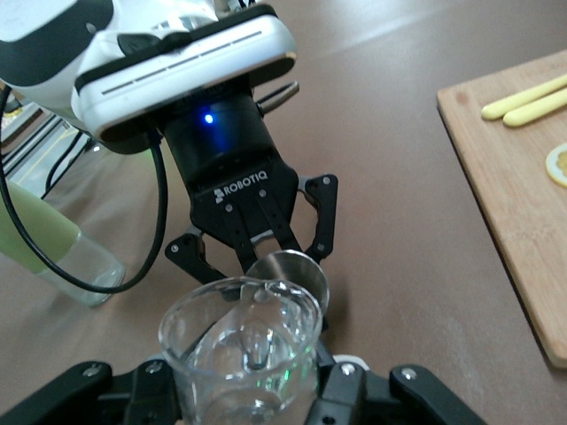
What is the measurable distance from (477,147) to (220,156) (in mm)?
264

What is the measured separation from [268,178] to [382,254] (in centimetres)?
15.1

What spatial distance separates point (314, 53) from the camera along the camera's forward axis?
71.8 centimetres

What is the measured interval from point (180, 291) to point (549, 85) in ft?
1.470

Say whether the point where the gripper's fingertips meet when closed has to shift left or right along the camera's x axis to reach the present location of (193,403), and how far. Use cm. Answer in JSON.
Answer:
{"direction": "left", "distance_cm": 1.7}

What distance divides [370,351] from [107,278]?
0.349 m

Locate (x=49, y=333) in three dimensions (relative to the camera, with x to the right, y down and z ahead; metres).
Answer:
(-0.312, 0.157, 0.447)

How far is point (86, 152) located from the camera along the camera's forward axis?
91.5 centimetres

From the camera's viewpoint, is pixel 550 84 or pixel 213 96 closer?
pixel 213 96

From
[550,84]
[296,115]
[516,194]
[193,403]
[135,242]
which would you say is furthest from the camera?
[296,115]

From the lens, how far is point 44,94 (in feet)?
0.670

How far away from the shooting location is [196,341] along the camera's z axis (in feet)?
0.415

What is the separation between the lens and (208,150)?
20.4 centimetres

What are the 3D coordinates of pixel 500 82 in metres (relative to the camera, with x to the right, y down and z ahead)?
(0.242, -0.148, 0.382)

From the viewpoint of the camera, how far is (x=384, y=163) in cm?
40.1

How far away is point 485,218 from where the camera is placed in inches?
11.86

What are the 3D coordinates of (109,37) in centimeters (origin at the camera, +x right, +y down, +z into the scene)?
(-9.9, -9.9, 19.1)

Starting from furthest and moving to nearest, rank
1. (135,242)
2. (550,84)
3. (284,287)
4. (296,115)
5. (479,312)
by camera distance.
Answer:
(296,115)
(135,242)
(550,84)
(479,312)
(284,287)

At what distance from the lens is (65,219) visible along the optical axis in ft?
1.344

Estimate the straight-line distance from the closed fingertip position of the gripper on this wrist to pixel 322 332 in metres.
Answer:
0.134

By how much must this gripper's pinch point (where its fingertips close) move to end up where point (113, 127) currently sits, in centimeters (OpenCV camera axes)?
(-7.3, -10.2, 0.3)

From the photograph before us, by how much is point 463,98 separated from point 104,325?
1.649ft

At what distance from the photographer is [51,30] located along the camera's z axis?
0.192 meters

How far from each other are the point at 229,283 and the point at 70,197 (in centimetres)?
74.9

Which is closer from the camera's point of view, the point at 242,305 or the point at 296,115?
the point at 242,305

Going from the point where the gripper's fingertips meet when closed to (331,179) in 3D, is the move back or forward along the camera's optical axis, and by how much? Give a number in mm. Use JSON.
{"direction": "forward", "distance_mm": 77}

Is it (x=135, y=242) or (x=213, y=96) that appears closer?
(x=213, y=96)
